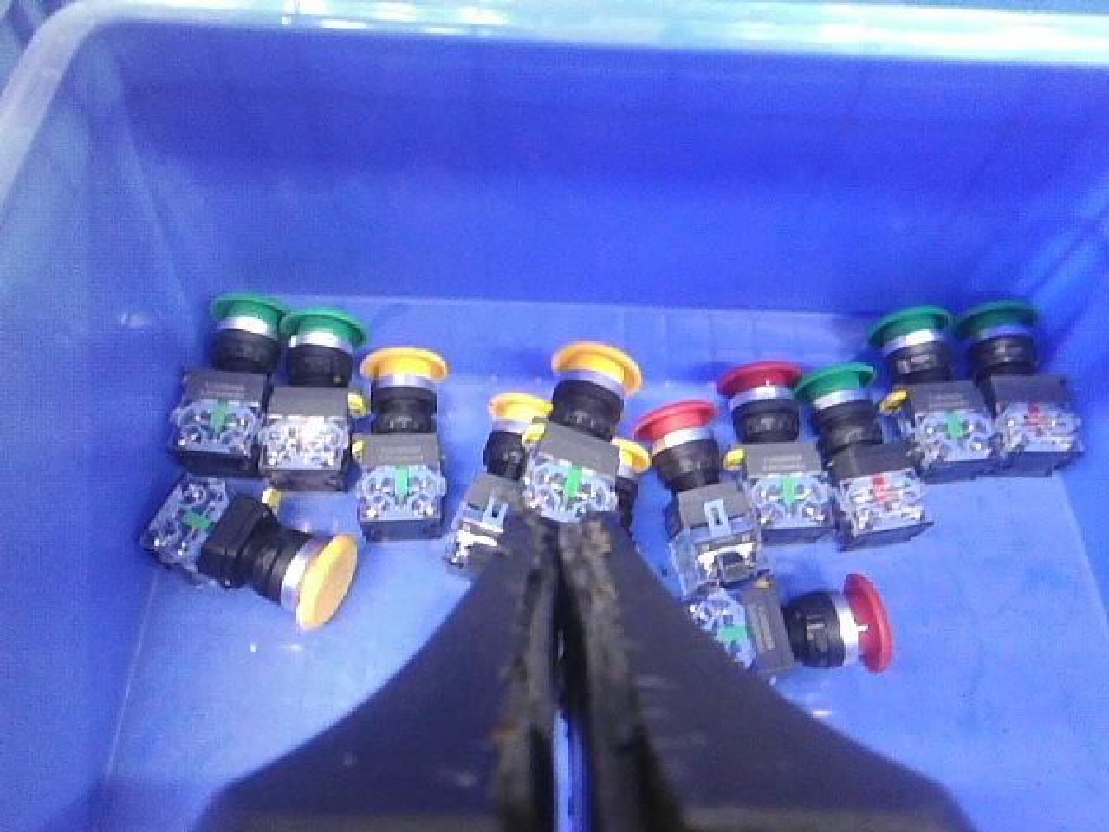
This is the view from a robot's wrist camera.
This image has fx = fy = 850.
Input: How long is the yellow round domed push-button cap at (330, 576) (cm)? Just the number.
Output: 3.7
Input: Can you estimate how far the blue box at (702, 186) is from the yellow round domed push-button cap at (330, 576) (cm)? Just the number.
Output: 21.6
